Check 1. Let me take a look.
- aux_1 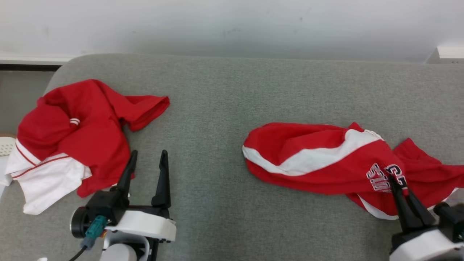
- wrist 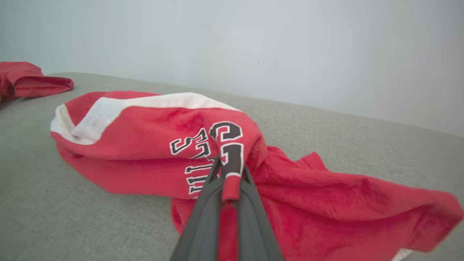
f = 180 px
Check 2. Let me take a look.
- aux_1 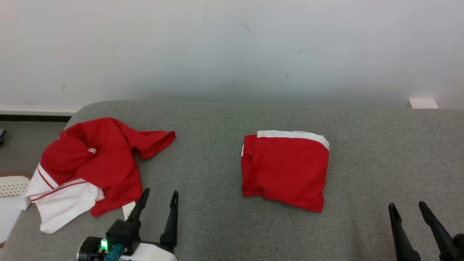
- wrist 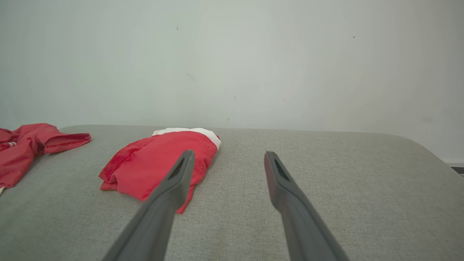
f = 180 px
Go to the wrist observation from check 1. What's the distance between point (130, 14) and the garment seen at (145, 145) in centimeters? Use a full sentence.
The distance from point (130, 14) to the garment seen at (145, 145) is 65cm.
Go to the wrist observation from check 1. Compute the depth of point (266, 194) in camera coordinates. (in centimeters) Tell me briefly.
The estimated depth of point (266, 194) from the camera is 15cm.
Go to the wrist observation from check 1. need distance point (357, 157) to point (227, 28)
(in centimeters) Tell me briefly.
distance from point (357, 157) to point (227, 28) is roughly 48cm
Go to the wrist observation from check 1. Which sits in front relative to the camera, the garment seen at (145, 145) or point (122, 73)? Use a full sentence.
Out of the garment seen at (145, 145) and point (122, 73), closest to the camera is the garment seen at (145, 145).
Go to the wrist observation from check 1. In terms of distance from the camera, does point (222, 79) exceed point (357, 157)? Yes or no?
Yes
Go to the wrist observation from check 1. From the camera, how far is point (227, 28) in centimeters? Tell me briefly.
The estimated depth of point (227, 28) from the camera is 50cm.
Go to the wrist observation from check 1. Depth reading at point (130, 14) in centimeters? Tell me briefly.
The camera sees point (130, 14) at a depth of 56cm.
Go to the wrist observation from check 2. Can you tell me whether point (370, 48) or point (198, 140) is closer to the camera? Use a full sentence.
Between point (370, 48) and point (198, 140), the lens is nearest to point (198, 140).
